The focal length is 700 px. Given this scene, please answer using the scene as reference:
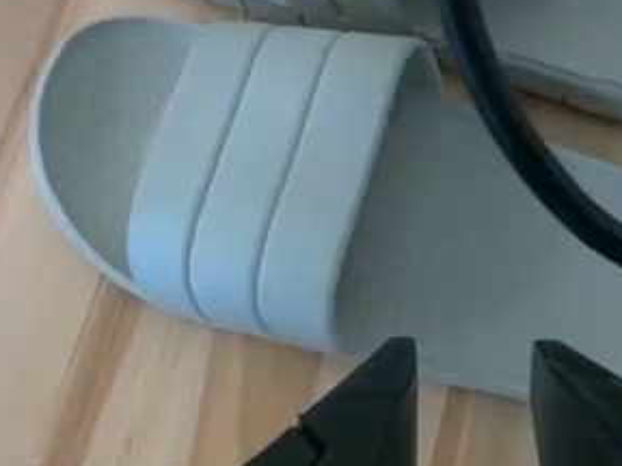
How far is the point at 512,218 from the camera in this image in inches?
9.11

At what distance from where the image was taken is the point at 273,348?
258 mm

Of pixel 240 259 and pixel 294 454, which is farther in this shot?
pixel 240 259

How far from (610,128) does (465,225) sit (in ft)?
0.266

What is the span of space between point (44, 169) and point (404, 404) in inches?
7.89

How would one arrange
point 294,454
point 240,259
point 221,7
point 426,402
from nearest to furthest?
point 294,454
point 240,259
point 426,402
point 221,7

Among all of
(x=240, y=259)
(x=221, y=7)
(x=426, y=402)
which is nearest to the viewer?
(x=240, y=259)

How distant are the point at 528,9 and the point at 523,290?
0.105 meters

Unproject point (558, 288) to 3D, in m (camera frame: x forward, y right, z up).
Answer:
(0.224, 0.083, -0.018)

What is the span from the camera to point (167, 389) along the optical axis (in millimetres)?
259

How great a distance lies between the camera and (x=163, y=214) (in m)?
0.216

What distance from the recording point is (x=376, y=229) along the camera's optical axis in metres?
0.227

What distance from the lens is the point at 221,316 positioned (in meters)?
0.217

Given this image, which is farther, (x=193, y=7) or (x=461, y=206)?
(x=193, y=7)

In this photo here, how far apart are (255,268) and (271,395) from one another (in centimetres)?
7.0

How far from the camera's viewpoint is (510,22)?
0.817 ft

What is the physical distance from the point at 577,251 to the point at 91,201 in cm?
16.6

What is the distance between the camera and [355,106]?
8.02 inches

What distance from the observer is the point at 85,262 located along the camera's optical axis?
0.275 m

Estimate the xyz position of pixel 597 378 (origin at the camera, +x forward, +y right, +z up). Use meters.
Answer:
(0.084, 0.036, -0.018)

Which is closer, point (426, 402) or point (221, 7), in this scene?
point (426, 402)

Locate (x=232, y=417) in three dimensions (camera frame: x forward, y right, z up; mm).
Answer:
(254, -27, -66)

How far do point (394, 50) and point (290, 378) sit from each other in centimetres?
12.1
